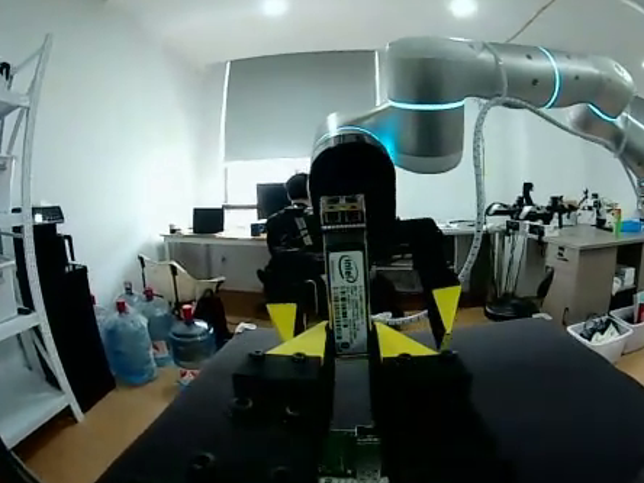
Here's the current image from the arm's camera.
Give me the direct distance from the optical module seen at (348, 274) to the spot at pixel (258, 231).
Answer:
About 249 cm.
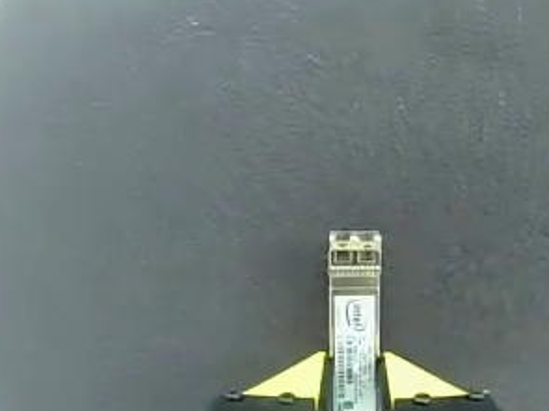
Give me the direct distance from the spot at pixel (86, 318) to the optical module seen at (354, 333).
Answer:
About 10 cm.
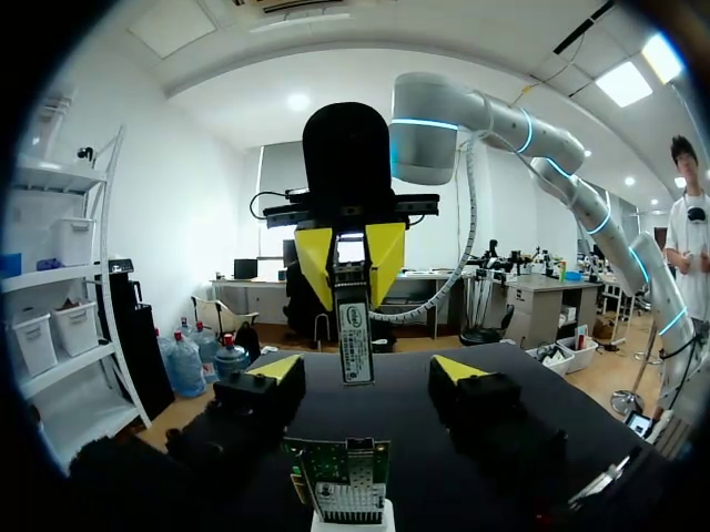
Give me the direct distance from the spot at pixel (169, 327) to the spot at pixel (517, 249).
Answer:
About 413 cm.
